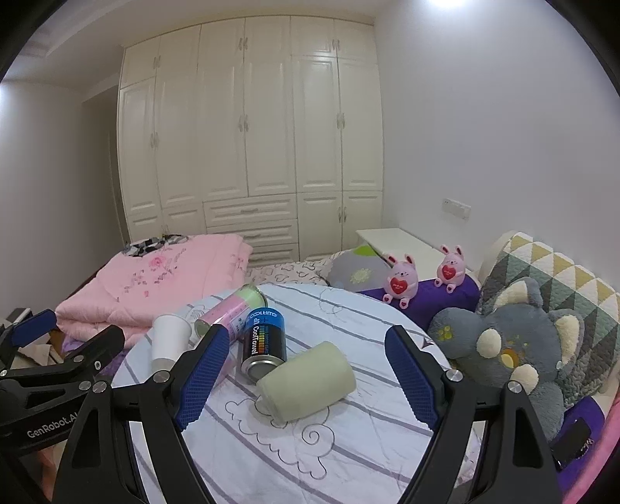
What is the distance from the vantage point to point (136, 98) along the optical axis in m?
1.296

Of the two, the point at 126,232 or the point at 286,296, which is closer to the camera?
the point at 286,296

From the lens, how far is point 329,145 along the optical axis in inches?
70.91

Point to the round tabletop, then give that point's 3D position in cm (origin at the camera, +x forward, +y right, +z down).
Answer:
(349, 446), at (21.2, 5.0, 20.5)

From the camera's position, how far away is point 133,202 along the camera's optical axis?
5.480ft

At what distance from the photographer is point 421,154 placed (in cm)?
137.7

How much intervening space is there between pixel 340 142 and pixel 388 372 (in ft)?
6.290

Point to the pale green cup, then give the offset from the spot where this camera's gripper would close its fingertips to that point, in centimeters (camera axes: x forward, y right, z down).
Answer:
[306, 382], offset (11.5, 0.1, 9.3)

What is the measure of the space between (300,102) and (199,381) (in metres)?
2.056

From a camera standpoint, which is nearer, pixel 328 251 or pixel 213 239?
pixel 213 239

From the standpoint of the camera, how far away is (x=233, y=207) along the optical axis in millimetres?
1872

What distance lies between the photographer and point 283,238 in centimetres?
205.0

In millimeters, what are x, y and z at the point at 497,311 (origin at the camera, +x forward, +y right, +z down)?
(576, 619, 146)

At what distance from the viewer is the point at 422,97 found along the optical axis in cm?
116.7

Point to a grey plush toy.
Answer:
(512, 349)

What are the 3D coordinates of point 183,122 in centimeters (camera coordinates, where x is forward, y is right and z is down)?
(150.7, -98.9, -116.6)

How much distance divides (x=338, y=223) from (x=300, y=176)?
53.3cm

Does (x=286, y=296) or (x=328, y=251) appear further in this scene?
(x=328, y=251)

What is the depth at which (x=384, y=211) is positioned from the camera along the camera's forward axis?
205.0cm

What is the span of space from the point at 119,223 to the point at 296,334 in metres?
3.778
